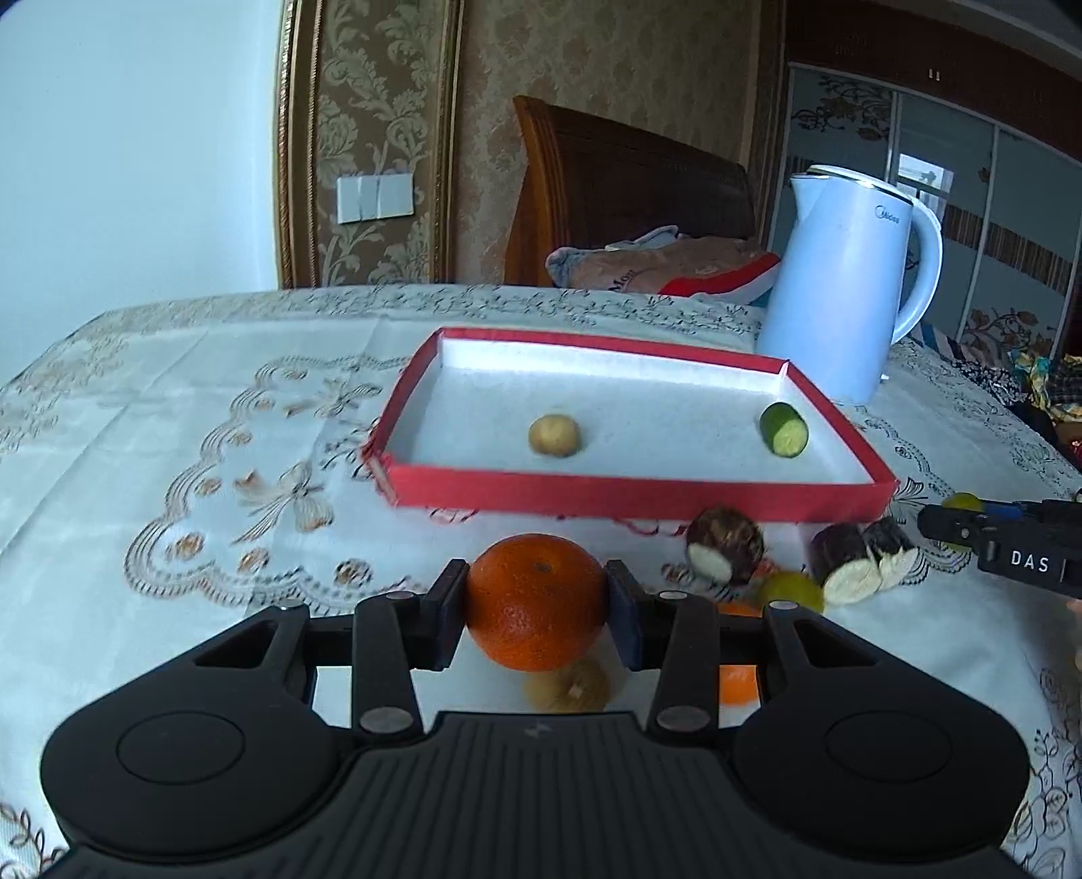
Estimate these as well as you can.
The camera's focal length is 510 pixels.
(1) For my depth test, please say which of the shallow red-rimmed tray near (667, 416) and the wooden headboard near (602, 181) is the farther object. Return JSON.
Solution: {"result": "wooden headboard"}
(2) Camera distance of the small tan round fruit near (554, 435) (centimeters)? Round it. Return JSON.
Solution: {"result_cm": 31}
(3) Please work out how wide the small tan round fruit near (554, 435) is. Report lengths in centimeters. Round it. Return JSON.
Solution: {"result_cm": 3}
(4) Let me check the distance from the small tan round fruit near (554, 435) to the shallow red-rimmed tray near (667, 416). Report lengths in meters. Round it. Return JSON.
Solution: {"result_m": 0.11}
